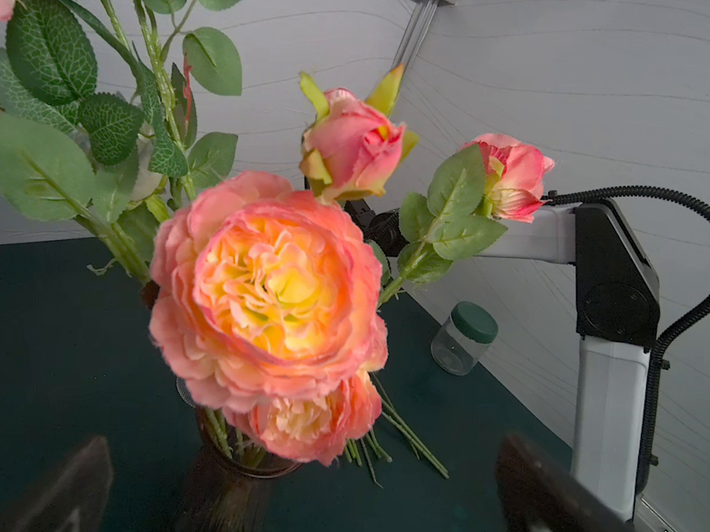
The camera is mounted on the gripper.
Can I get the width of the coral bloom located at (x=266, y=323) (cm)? 8.0
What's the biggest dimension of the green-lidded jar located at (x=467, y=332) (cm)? 12.9
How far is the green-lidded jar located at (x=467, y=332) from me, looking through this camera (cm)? 70.5
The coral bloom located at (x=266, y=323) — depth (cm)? 13.1
